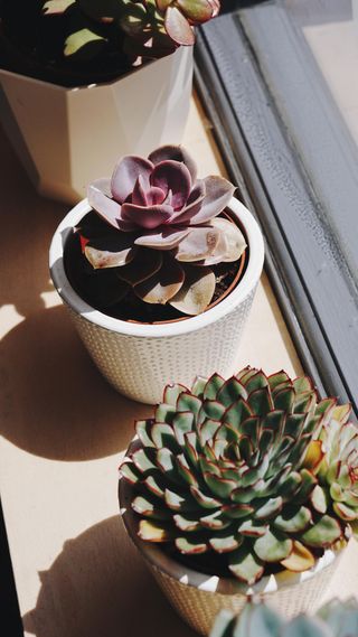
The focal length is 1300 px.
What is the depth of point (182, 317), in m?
0.548
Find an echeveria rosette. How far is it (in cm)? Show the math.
Pixel: (165, 228)
Edge pixels: (124, 157), (207, 305)
Span in pixels = sqrt((207 - 124)^2 + (305 - 157)^2) = 170 px
Real span ≈ 7.0 cm
Depth = focal length * real span / span in pixels = 1300 * 7.0 / 170 = 53.5 cm
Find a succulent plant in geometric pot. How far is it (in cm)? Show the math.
Pixel: (158, 271)
Edge pixels: (156, 401), (160, 148)
Span in pixels = sqrt((160 - 156)^2 + (401 - 148)^2) = 253 px
Real span ≈ 10.6 cm
Depth = focal length * real span / span in pixels = 1300 * 10.6 / 253 = 54.5 cm
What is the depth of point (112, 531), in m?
0.565
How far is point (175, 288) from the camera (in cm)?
53.5
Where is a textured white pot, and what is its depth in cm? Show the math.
Pixel: (163, 342)
Edge pixels: (78, 333), (246, 317)
Span in pixels = sqrt((246 - 78)^2 + (333 - 317)^2) = 169 px
Real span ≈ 7.2 cm
Depth = focal length * real span / span in pixels = 1300 * 7.2 / 169 = 55.4 cm
